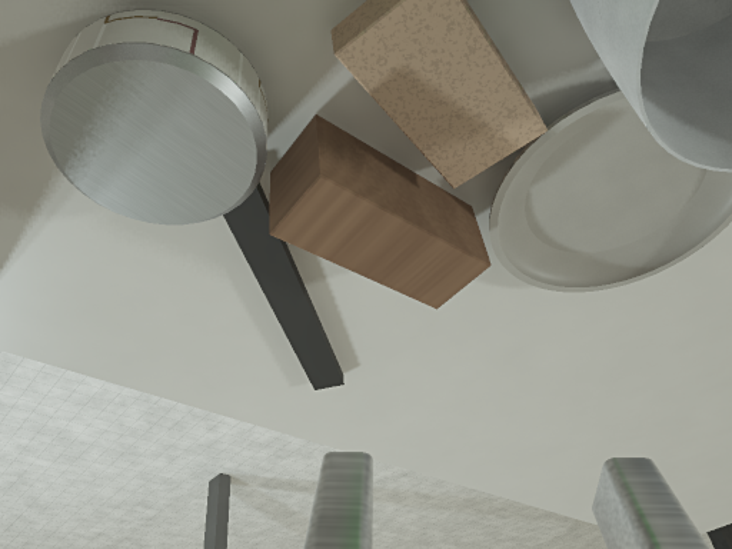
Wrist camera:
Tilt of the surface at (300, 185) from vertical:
1 degree
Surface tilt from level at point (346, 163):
90 degrees
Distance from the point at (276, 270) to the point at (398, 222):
9 cm
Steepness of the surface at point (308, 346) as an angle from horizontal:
0 degrees
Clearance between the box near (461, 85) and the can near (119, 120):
3 cm
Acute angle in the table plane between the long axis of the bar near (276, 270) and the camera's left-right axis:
78 degrees
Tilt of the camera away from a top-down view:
48 degrees
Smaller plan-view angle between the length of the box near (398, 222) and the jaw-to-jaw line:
38 degrees
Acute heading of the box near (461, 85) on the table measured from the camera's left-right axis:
52 degrees
